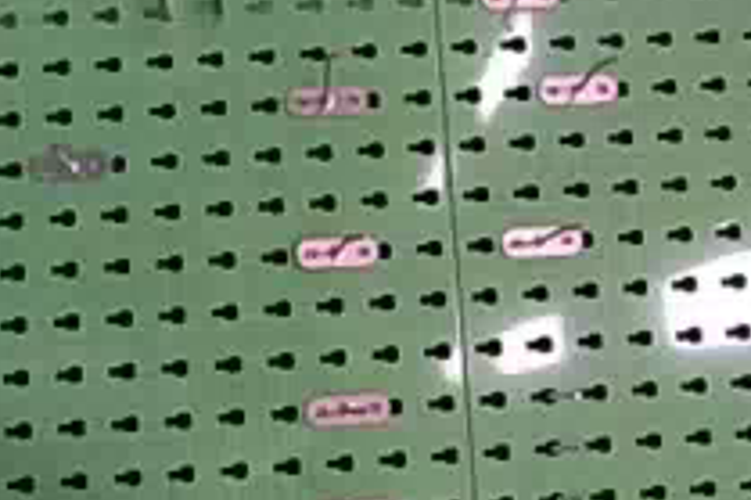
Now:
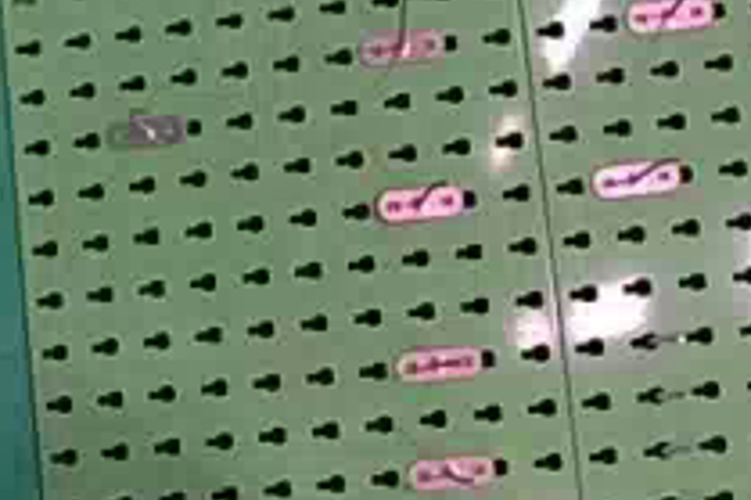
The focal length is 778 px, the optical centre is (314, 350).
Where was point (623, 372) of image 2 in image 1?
[522, 424]
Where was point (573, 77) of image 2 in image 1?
[487, 141]
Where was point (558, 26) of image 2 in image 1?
[476, 92]
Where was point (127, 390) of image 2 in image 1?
[36, 422]
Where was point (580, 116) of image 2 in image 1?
[492, 179]
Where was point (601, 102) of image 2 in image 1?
[513, 166]
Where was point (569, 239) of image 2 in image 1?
[477, 294]
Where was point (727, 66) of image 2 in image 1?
[628, 141]
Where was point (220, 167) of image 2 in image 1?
[143, 204]
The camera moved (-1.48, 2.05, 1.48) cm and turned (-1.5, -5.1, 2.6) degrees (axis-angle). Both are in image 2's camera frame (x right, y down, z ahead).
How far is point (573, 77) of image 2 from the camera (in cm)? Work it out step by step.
In image 1: (487, 141)
Lens distortion: small
Corrected for the turn = (487, 141) rotated by (1.5, 5.1, -2.6) degrees = (552, 104)
Disparity in y = 104 - 77 = 27 px
Pixels from centre = 104 - 350 = -246 px
Depth = (focal length * move down - pixels from centre * move ahead) / disparity = (778 * 2.05 - (-246) * 1.48) / 27 = (1594.9 - (-364.08)) / 27 = 1958.98 / 27 = 72.6 cm
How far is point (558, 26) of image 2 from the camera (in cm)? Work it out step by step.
In image 1: (476, 92)
Lens distortion: small
Corrected for the turn = (476, 92) rotated by (1.5, 5.1, -2.6) degrees = (539, 54)
Disparity in y = 54 - 26 = 28 px
Pixels from centre = 54 - 350 = -296 px
Depth = (focal length * move down - pixels from centre * move ahead) / disparity = (778 * 2.05 - (-296) * 1.48) / 28 = (1594.9 - (-438.08)) / 28 = 2032.98 / 28 = 72.6 cm
